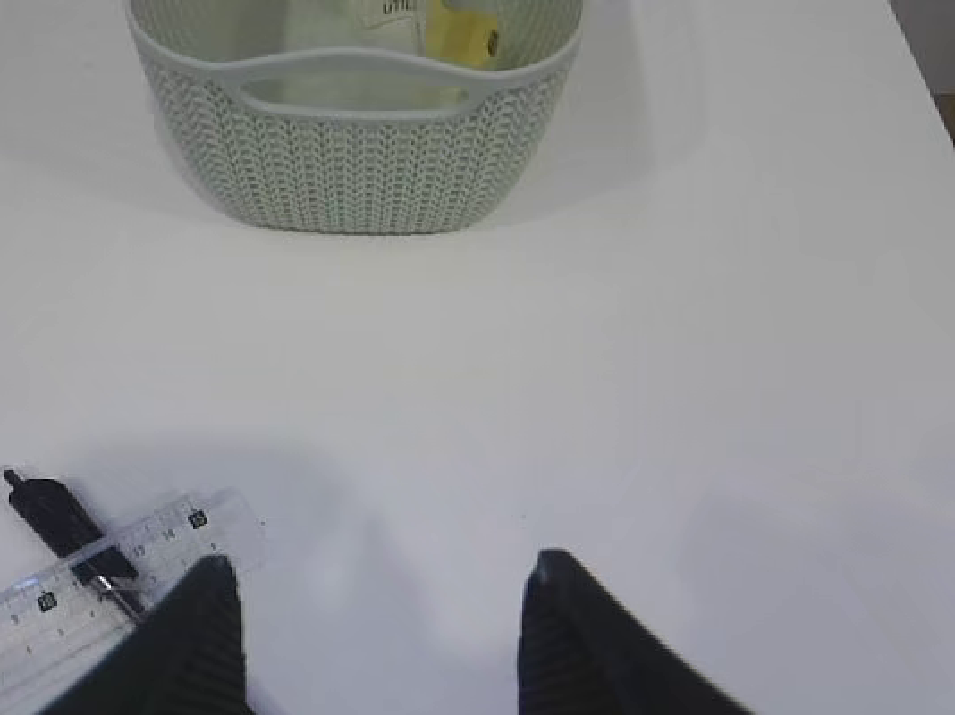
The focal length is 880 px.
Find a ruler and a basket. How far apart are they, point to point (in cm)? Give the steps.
Ruler: pixel (9, 633), depth ≈ 26.1 cm
Basket: pixel (349, 126), depth ≈ 28.0 cm
Gap across the image ≈ 18.5 cm
Depth gap = 28.0 - 26.1 = 1.9 cm
Distance = √(gap across the image² + depth gap²) = √(18.5² + 1.9²) = 18.6 cm
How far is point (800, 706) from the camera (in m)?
0.27
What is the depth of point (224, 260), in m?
0.34
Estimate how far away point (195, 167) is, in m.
0.32
